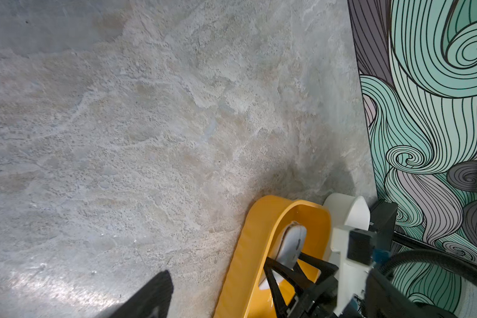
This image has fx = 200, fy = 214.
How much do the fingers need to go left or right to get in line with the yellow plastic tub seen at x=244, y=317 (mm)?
Left 28 millimetres.

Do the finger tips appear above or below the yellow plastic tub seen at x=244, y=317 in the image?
Above.

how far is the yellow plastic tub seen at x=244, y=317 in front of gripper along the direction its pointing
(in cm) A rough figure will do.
8 centimetres.

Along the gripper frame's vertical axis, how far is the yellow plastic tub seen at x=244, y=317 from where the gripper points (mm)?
Down 175 millimetres.

